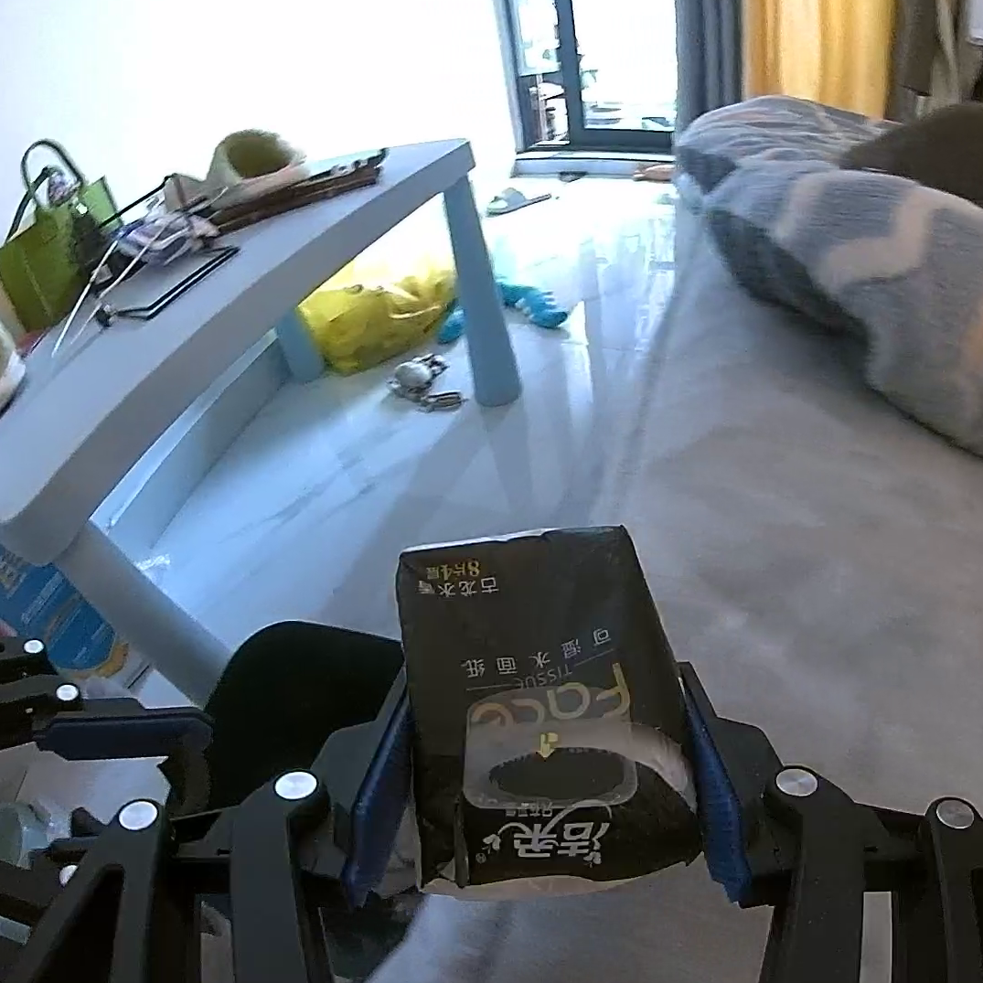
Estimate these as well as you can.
the black tissue pack is the destination; in depth from the camera, the yellow bag at pixel (371, 315) goes closer
The black tissue pack sits, compared with the yellow bag at pixel (371, 315), to the right in the photo.
The vertical direction in the picture that takes the yellow bag at pixel (371, 315) to the black tissue pack is down.
